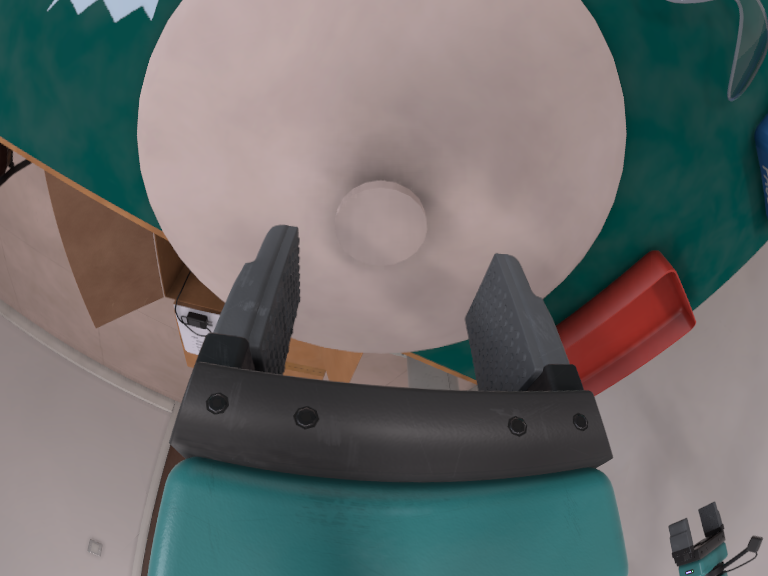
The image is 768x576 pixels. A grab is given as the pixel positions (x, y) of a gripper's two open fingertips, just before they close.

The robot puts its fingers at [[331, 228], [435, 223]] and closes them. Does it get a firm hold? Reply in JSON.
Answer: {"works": true}

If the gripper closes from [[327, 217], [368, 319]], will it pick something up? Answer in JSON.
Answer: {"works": false, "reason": "finger_hits_object"}

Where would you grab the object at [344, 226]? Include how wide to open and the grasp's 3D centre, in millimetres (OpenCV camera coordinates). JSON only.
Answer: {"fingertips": [[318, 205], [445, 205]], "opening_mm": 62, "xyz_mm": [-1, -40, 160]}

